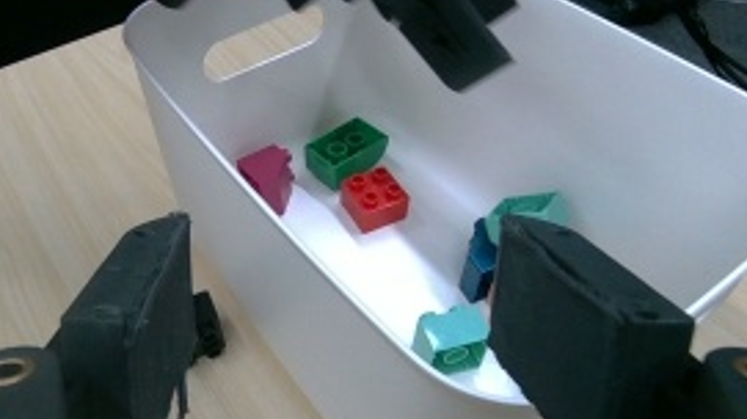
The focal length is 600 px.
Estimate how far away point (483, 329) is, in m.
0.292
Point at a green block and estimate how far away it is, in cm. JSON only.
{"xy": [345, 150], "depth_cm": 39.6}
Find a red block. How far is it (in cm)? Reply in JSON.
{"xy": [376, 199], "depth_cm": 36.5}
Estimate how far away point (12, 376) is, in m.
0.067
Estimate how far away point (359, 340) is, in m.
0.185
